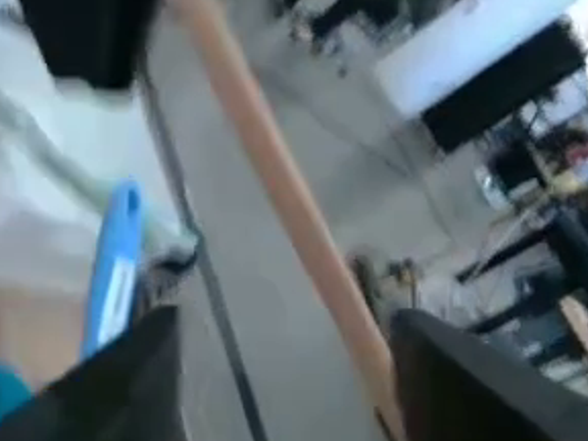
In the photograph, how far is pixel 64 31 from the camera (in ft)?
0.470

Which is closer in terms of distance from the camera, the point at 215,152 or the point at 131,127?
the point at 131,127

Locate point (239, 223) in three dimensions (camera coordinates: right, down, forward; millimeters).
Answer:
(-232, 13, 2759)

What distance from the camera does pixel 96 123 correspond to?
44.9 cm

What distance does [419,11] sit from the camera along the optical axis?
5373 mm

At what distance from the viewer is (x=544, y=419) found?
0.068 meters

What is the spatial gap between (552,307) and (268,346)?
1359mm

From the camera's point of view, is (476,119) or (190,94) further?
(476,119)

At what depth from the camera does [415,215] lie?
495.2 centimetres

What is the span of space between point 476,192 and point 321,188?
1911mm

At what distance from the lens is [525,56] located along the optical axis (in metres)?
5.429

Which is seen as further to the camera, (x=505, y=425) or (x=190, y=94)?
(x=190, y=94)

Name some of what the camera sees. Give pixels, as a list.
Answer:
- spoon handle (248, 117)

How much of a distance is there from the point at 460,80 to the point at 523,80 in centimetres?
47.2

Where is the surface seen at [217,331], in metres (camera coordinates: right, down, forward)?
(-0.258, 0.369, 2.190)

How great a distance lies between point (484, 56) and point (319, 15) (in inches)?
53.73

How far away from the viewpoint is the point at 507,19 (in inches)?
210.12

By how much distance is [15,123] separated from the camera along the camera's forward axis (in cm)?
40.5
